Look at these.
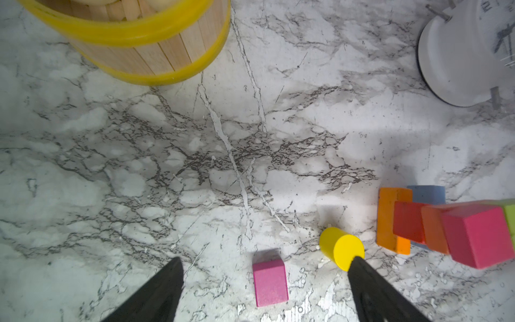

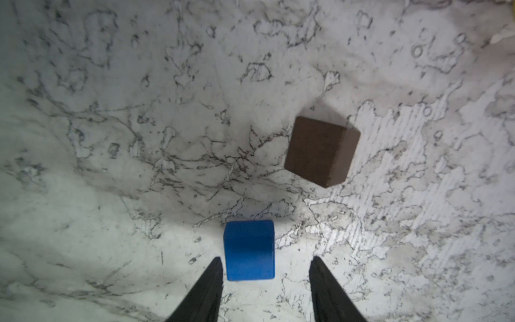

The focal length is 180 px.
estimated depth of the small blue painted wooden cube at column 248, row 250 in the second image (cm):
10.3
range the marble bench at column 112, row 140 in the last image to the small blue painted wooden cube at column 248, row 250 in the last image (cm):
9.6
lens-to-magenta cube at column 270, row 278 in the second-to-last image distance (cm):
16.5
